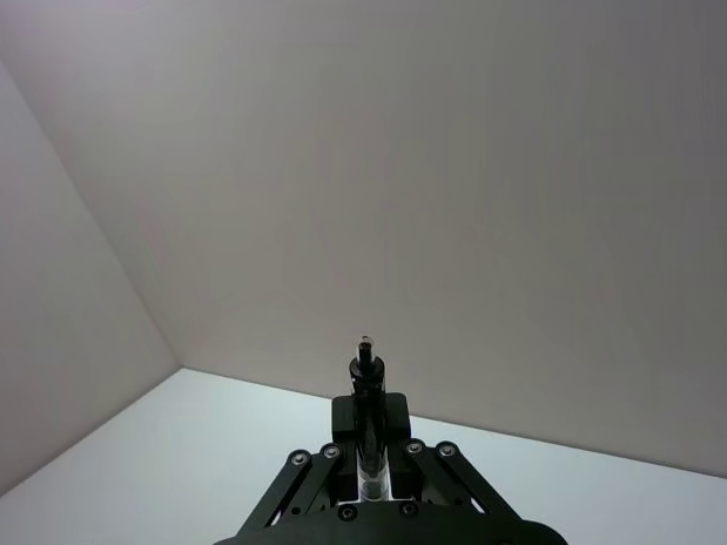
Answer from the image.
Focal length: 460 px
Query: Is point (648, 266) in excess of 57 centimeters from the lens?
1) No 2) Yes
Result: 1
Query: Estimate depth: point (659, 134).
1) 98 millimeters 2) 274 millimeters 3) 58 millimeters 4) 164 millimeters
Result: 2
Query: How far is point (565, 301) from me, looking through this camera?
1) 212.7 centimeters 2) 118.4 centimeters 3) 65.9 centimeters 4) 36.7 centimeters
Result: 4
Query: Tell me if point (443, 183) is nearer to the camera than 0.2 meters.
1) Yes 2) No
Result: 2
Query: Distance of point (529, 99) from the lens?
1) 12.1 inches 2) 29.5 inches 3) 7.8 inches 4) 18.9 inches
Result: 1
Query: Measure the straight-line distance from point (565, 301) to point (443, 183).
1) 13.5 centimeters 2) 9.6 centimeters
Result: 1
